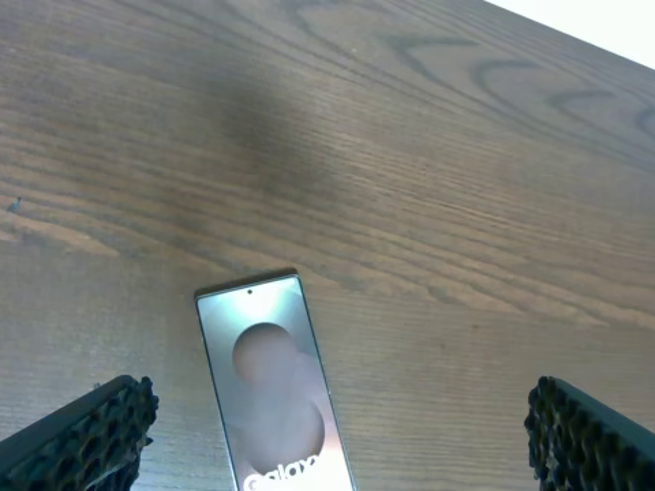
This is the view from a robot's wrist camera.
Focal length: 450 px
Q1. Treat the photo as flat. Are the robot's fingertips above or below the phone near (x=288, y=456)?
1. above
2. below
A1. 1. above

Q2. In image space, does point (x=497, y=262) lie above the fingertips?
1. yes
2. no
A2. 1. yes

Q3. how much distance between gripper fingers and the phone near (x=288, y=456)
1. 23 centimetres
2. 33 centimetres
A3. 1. 23 centimetres

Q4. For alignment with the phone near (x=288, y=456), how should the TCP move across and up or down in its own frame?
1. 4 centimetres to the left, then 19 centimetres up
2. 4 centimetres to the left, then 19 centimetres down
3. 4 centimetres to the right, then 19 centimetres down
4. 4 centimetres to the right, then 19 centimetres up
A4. 2. 4 centimetres to the left, then 19 centimetres down

